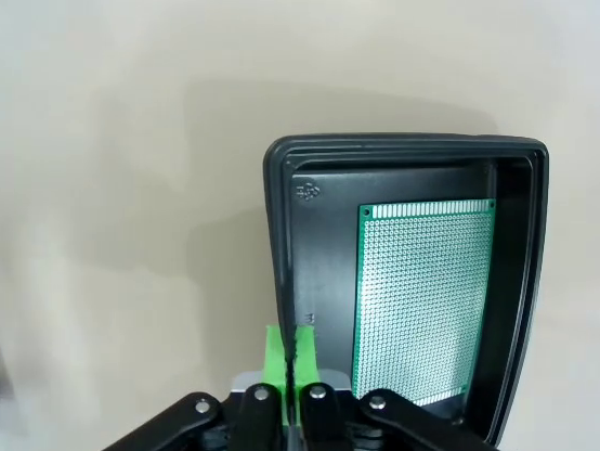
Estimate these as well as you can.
**Question:** What is the depth value of the tray at x=302, y=195?
**Answer:** Maybe 14.7 centimetres.

**Question:** What's the z-distance of pixel x=414, y=188 from the camera?
**Answer:** Looks like 15.5 centimetres.

**Question:** Tell me the distance from the viewpoint to pixel x=339, y=106.
**Answer:** Its depth is about 18.0 centimetres.

**Question:** For this image, determine the depth of pixel x=179, y=363.
**Answer:** Maybe 20.4 centimetres.

**Question:** Is distance camera to pixel x=349, y=92 smaller than 29 centimetres?
**Answer:** yes

**Question:** Compute the depth of pixel x=133, y=117 in camera coordinates.
**Answer:** The depth is 17.6 centimetres.

**Question:** So how far away from us is pixel x=342, y=343 in this picture?
**Answer:** Somewhere near 16.4 centimetres.

